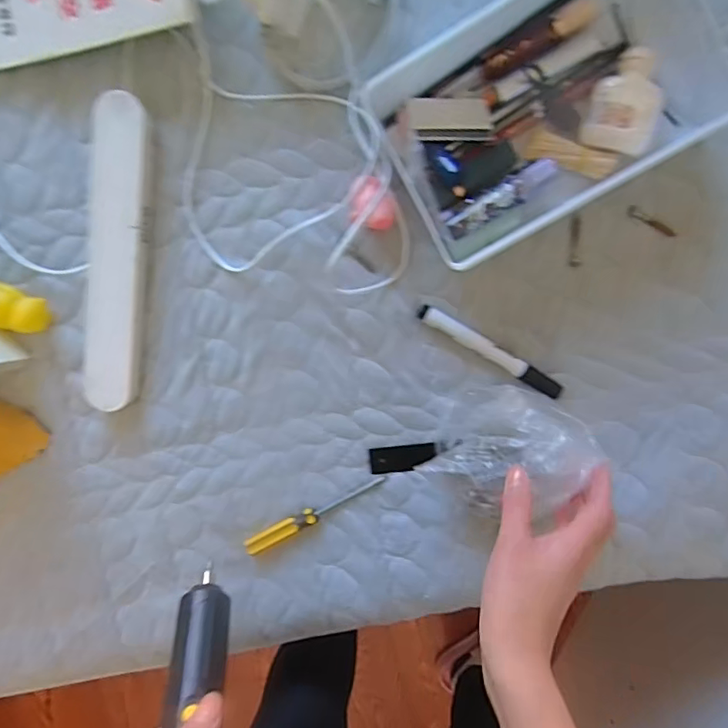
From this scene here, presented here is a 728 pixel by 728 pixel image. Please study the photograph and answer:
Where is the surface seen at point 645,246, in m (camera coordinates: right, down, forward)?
(0.225, -0.094, 0.429)

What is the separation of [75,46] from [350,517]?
0.442m

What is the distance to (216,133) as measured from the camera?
455mm

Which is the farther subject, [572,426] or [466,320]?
[466,320]

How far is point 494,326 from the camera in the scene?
447 mm

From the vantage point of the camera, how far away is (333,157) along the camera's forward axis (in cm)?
45.0

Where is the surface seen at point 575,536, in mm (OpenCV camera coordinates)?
(133, 109, 330)

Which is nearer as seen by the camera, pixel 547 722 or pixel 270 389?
pixel 547 722

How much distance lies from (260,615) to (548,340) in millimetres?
356

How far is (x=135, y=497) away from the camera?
0.493m

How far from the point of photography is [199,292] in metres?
0.472

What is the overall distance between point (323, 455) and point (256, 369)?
0.319 ft

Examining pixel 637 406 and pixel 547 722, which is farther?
pixel 637 406

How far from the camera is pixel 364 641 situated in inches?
37.08

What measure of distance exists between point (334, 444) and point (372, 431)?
0.118 ft

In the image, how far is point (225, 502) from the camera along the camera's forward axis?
19.22 inches

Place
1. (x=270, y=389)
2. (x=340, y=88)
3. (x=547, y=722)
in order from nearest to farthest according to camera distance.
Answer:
(x=547, y=722) → (x=340, y=88) → (x=270, y=389)

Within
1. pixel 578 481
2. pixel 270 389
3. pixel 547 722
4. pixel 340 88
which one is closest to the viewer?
pixel 547 722

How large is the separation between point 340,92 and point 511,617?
398 millimetres

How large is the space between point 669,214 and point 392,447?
292 millimetres

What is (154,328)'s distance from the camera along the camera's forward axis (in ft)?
1.576

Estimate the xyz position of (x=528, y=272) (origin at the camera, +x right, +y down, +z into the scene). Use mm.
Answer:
(135, -74, 438)

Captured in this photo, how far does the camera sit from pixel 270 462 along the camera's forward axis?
486mm
